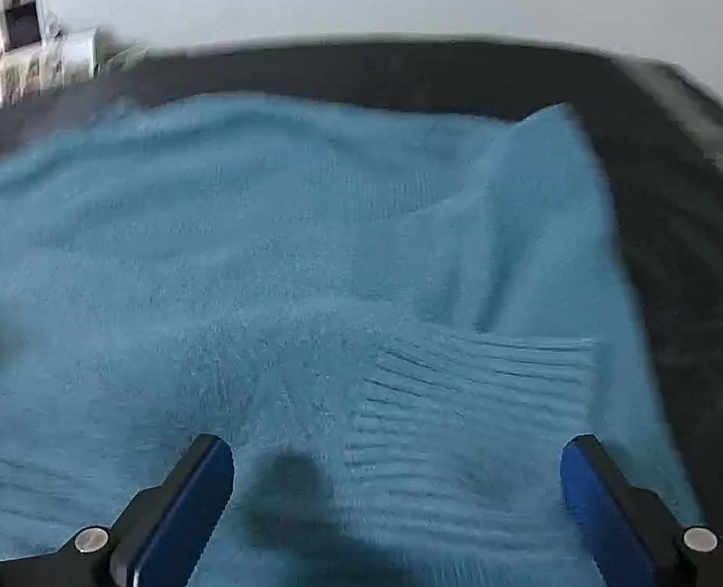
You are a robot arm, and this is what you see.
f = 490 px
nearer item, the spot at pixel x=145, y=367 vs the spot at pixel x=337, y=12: The spot at pixel x=145, y=367.
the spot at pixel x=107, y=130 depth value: 252 mm.
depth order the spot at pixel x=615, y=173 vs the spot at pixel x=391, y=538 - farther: The spot at pixel x=615, y=173.
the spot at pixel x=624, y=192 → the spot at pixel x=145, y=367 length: 234 mm.
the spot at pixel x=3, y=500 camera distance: 113 mm.
